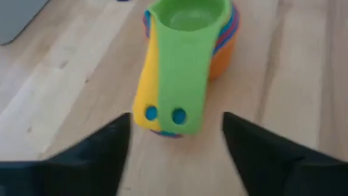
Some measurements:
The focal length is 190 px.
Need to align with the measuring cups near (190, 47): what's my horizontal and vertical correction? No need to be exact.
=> Go 1 centimetre right and 4 centimetres up.
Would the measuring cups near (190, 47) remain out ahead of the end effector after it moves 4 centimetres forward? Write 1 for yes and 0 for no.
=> 1
